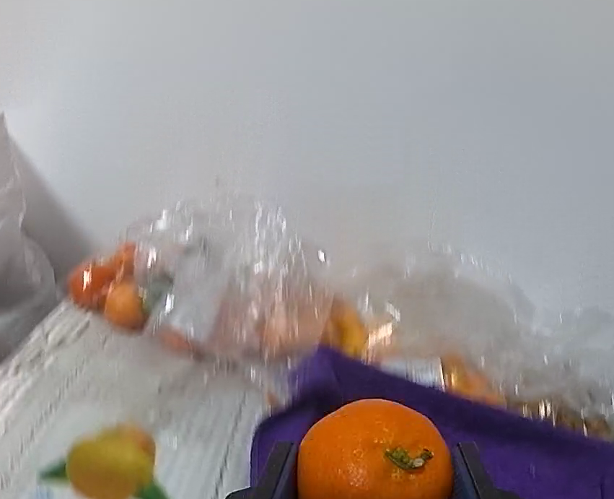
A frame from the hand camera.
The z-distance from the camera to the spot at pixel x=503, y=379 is 37 cm.
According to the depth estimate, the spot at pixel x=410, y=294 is 39 cm from the camera.
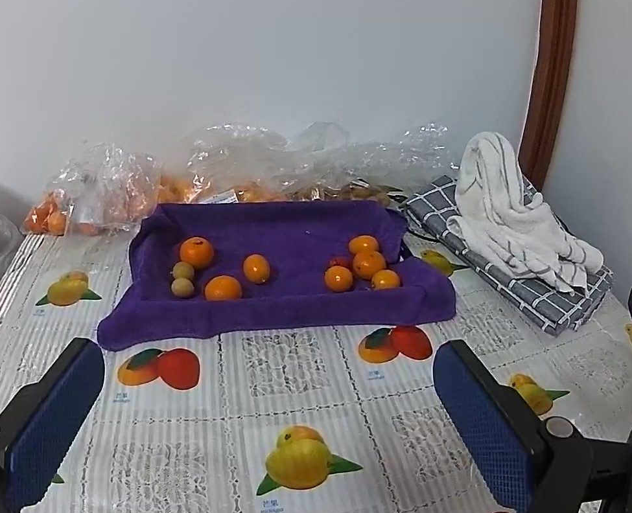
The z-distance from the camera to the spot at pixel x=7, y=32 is 42 cm.
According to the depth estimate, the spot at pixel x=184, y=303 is 39 cm from the camera.
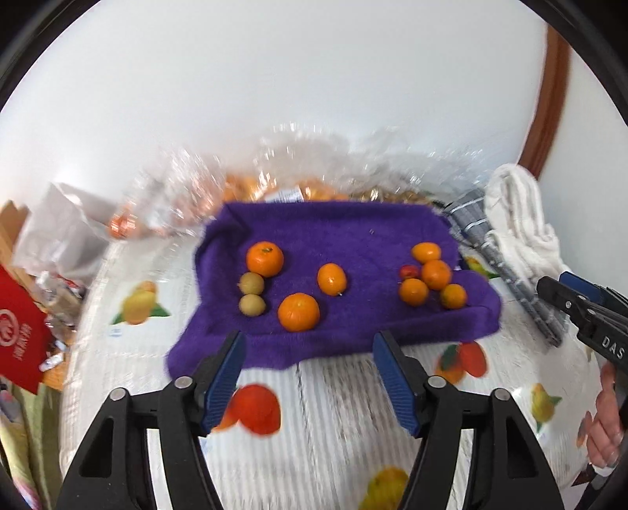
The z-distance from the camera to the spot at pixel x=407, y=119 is 36 cm.
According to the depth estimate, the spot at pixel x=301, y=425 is 18 cm from the camera.
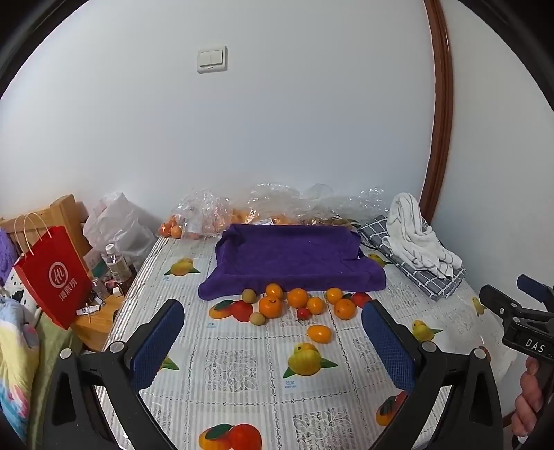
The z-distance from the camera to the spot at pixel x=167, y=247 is 53 cm.
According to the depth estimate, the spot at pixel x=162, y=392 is 23 cm from the camera.
